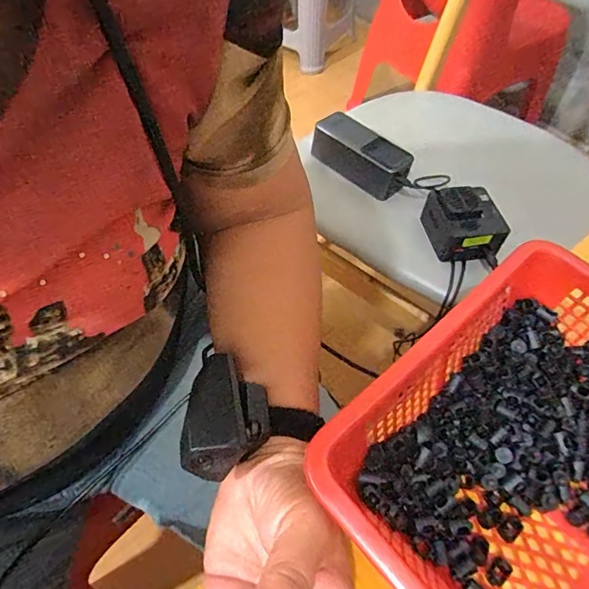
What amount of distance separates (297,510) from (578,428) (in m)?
0.194

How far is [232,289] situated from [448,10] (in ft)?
2.099

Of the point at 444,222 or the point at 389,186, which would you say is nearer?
the point at 444,222

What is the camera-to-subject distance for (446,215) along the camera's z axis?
0.513 meters

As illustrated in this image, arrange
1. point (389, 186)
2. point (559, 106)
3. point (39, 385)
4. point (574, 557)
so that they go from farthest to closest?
point (559, 106) → point (389, 186) → point (574, 557) → point (39, 385)

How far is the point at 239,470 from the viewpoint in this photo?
0.252 meters

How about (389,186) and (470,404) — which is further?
(389,186)

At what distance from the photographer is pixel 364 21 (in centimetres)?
150.2

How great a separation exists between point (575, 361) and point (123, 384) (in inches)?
11.43

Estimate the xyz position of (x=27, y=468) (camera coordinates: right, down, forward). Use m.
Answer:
(-0.143, 0.093, 0.239)

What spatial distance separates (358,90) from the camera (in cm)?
121.9

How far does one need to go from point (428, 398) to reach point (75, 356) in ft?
0.681

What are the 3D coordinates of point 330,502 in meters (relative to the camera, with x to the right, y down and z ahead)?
(0.016, 0.096, 0.205)

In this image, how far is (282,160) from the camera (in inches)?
11.56

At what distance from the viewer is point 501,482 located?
0.269 metres

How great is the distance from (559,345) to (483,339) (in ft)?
0.176

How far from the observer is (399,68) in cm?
110.6

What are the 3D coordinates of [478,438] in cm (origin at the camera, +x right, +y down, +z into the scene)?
(11.4, 8.9, 27.7)

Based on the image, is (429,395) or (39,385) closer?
(39,385)

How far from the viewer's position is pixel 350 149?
0.582 meters

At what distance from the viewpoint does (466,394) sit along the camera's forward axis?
0.927 feet

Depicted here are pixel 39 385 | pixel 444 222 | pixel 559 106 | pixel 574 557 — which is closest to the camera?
pixel 39 385

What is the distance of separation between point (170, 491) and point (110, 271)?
0.703 feet
